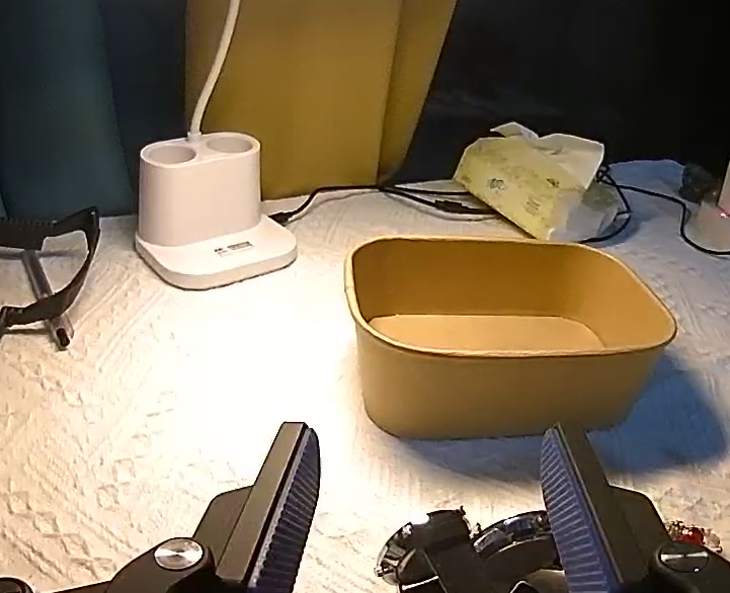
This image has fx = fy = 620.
pixel of the lit white desk lamp:
<215, 218>
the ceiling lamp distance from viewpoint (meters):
not in view
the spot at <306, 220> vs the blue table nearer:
blue table not found
